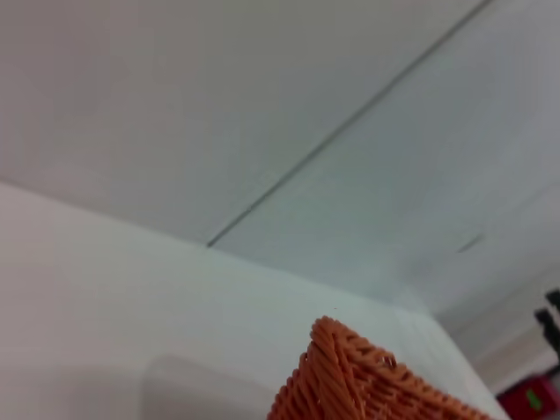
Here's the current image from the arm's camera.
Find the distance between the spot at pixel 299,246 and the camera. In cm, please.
It's roughly 51.3cm from the lens.
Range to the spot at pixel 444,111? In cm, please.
About 44.0cm.
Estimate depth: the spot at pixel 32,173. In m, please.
Depth: 0.311m.
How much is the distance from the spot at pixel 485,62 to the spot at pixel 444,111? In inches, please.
The distance is about 1.8in.
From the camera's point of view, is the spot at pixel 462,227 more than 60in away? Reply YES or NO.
NO
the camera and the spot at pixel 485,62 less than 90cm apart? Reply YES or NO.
YES
